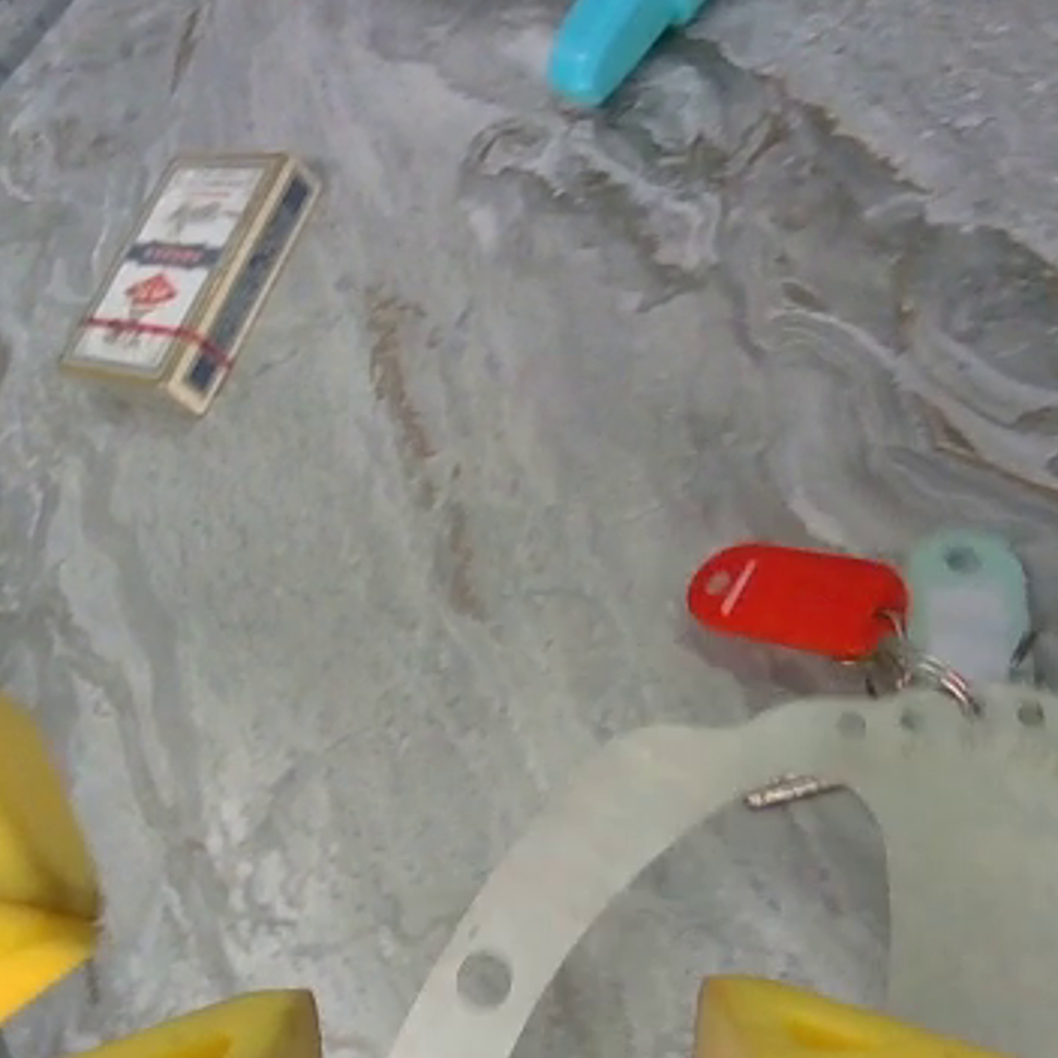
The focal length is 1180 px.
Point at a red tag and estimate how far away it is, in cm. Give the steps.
Position in the image: (816, 602)
Edge pixels: (694, 577), (903, 619)
Span in the image = √((903 − 694)² + (619 − 577)²) = 213 px
True span ≈ 4.2 cm
Distance from the camera = focal length × true span ÷ span in the image = 1180 × 4.2 ÷ 213 = 23.3 cm
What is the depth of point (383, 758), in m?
0.282
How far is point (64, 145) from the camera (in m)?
0.484
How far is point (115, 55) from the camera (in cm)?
49.5
